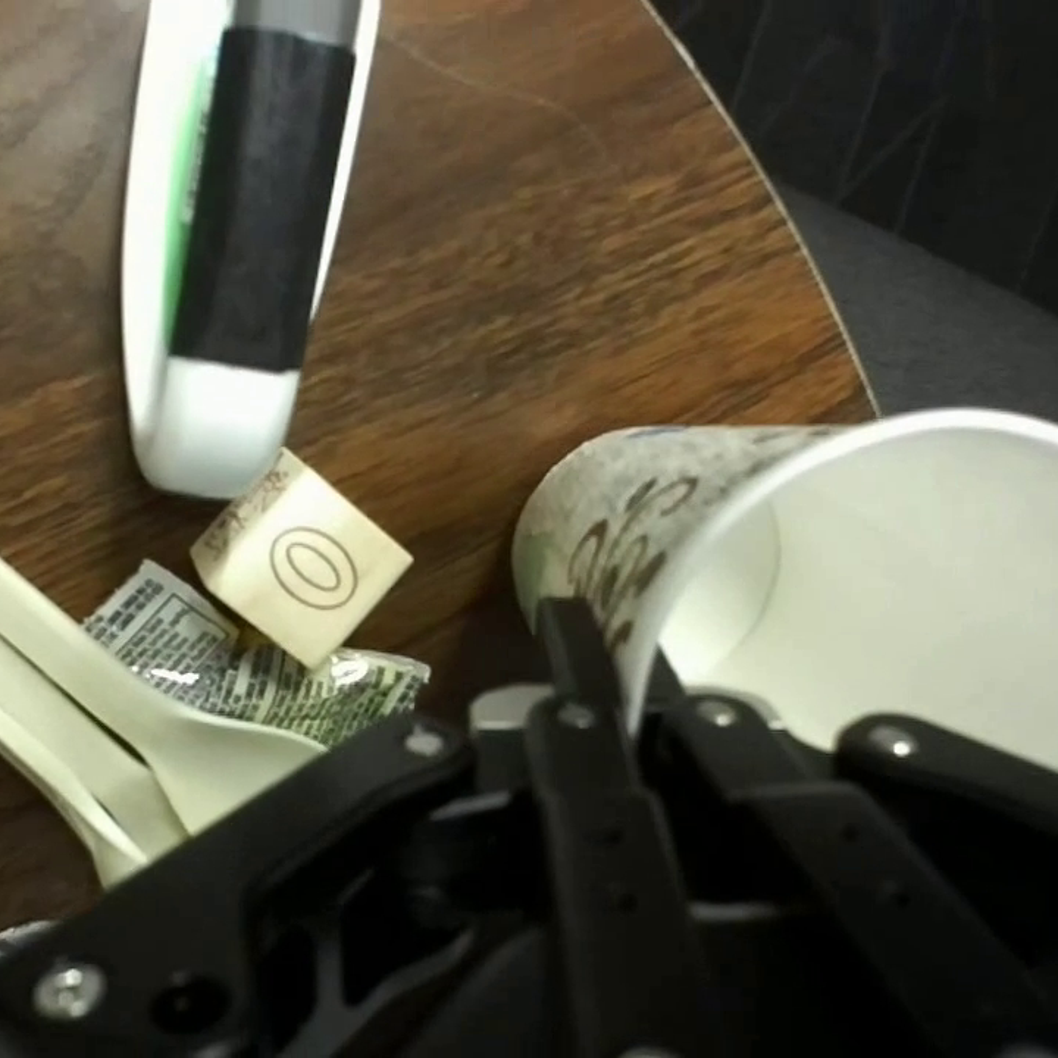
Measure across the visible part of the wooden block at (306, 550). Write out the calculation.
Actual size ~ 3.2 cm
Edge pixels: (245, 621), (349, 501)
Size in pixels = sqrt((349 - 245)**2 + (621 - 501)**2) = 159 px
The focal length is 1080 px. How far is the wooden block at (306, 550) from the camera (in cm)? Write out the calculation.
Depth = focal length * actual size / size in pixels = 1080 * 3.2 / 159 = 21.7 cm
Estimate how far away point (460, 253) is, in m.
0.240
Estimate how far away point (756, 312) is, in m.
0.262
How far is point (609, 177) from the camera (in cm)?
24.4
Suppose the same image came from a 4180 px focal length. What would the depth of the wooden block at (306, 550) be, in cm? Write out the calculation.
Depth = focal length * actual size / size in pixels = 4180 * 3.2 / 159 = 84.1 cm
